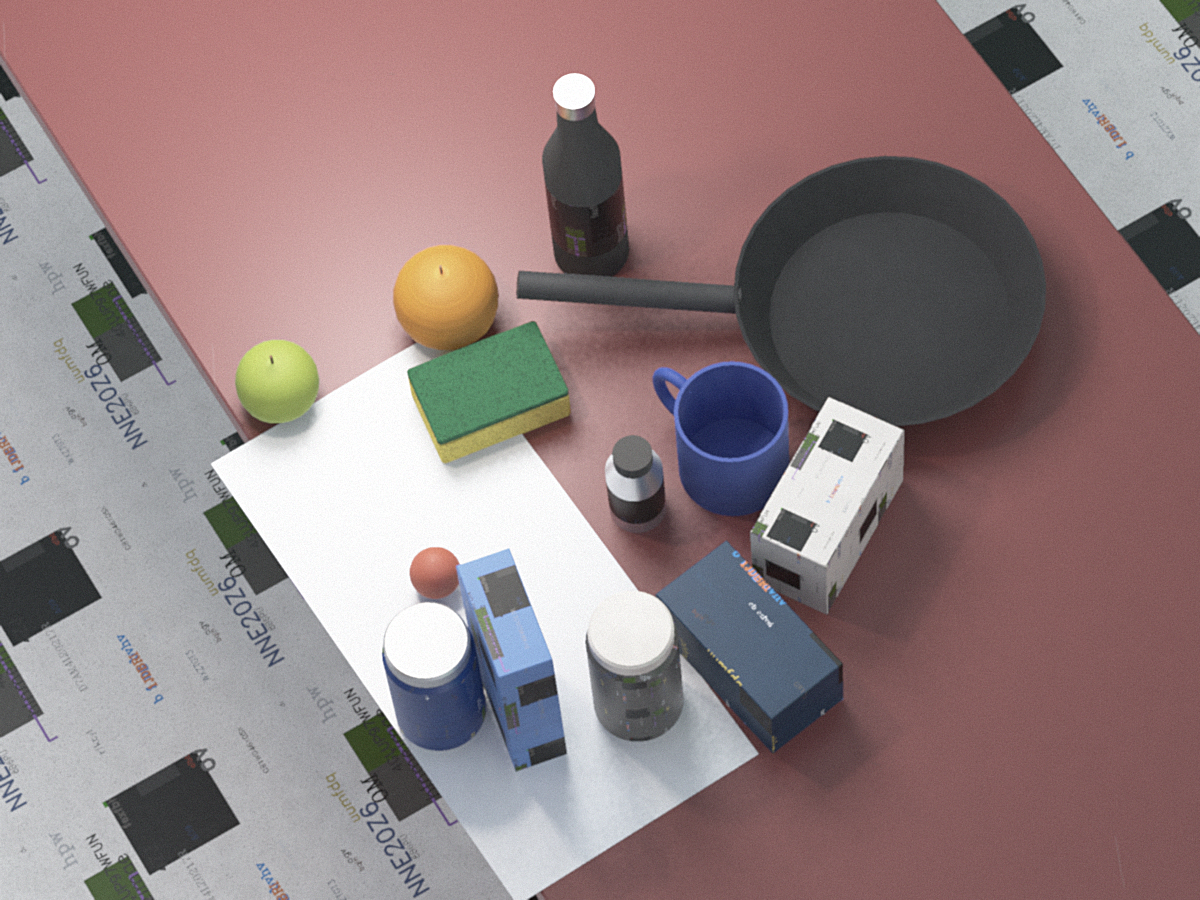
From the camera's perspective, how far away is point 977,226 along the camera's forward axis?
127.72 inches

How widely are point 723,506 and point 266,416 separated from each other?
1.175 ft

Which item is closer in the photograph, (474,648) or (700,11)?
(474,648)

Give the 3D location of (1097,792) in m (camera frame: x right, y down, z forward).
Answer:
(0.364, 0.251, 3.035)

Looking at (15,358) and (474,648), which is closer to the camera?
(474,648)

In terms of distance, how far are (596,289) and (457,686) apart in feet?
1.200

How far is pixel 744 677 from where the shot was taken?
3.023 meters

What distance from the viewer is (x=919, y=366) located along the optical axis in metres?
3.203

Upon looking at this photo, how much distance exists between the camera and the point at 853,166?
3.246 meters

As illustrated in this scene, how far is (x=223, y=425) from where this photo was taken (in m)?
4.148

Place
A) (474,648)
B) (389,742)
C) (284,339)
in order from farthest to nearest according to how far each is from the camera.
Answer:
(389,742) > (284,339) > (474,648)

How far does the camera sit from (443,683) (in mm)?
2978

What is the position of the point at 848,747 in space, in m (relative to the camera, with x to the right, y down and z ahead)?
(0.183, 0.220, 3.062)

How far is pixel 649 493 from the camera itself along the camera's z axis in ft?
10.180

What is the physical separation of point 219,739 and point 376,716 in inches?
6.00

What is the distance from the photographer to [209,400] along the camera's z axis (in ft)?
13.654

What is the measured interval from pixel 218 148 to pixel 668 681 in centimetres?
63.8
